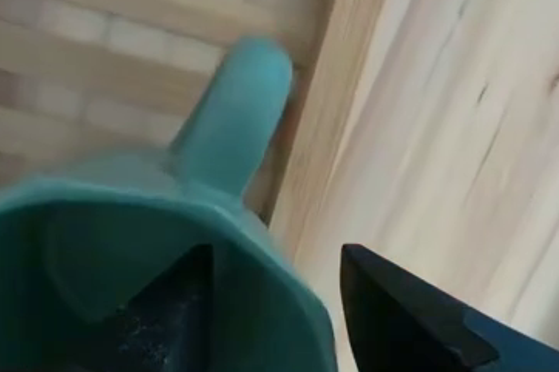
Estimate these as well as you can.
[INFO] the dark green mug at pixel (54, 281) offset above or below gripper aim (wrist camera): Down by 26 millimeters
[INFO] lateral correction for the dark green mug at pixel (54, 281): Left by 65 millimeters
